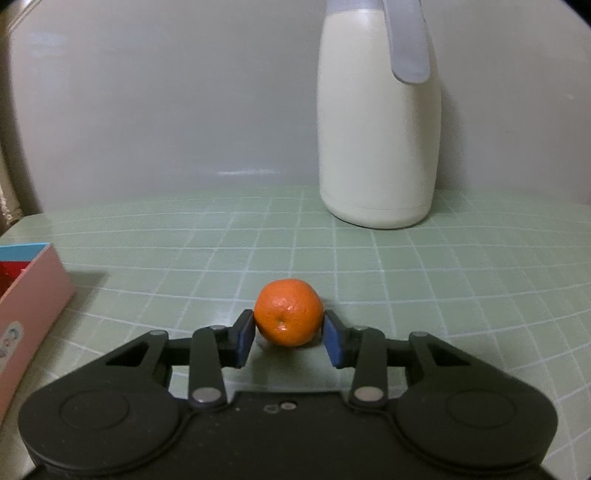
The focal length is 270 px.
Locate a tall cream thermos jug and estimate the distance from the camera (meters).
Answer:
(381, 129), 0.197 meters

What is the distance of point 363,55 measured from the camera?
16.8cm

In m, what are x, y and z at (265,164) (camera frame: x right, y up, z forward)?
(-0.032, 0.120, 0.363)

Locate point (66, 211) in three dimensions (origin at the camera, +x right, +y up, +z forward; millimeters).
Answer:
(-417, 75, 387)

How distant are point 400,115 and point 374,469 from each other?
223mm

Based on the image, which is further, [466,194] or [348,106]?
[466,194]

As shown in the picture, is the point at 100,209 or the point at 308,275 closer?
the point at 308,275

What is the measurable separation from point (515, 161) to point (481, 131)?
0.266ft

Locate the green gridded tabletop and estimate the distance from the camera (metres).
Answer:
(443, 281), 0.187 metres

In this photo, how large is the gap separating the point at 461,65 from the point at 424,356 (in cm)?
36.5

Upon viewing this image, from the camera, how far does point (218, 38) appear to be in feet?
0.89

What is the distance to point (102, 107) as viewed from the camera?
333 mm

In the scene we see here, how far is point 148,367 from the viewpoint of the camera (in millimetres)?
66

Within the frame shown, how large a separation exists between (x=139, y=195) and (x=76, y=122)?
0.20m

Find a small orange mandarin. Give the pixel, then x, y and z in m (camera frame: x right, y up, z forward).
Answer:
[288, 312], at (0.000, -0.028, 0.123)

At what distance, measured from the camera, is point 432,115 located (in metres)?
0.19

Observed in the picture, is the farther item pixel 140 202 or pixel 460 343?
pixel 140 202

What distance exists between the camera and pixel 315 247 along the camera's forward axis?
23.8 cm

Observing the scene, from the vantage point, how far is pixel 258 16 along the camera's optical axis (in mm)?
249

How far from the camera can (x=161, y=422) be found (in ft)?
0.14
